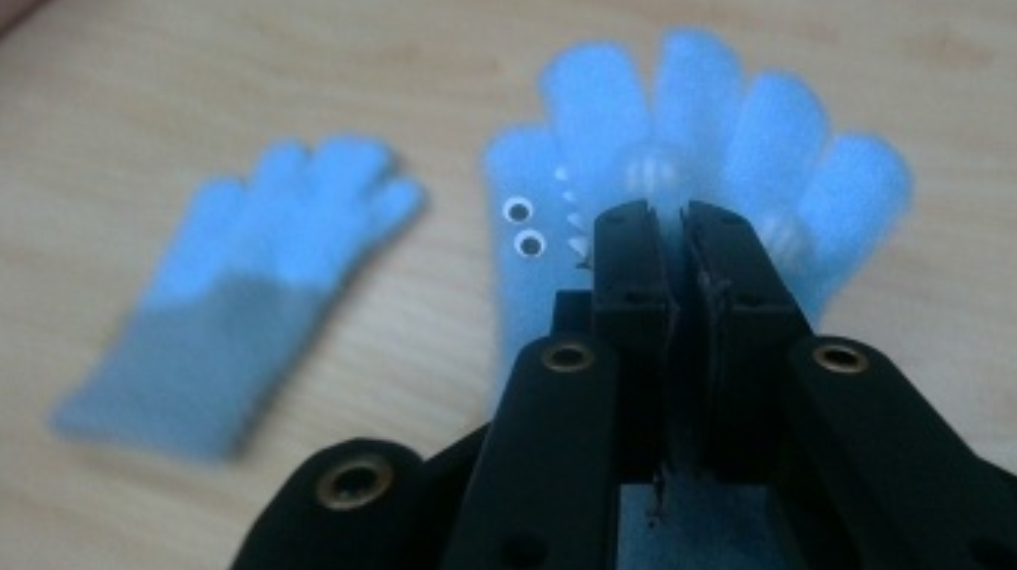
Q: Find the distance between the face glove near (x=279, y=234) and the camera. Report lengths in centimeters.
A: Roughly 23.1 cm from the viewpoint.
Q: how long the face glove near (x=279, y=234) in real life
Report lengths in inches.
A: It's about 5.1 in long.
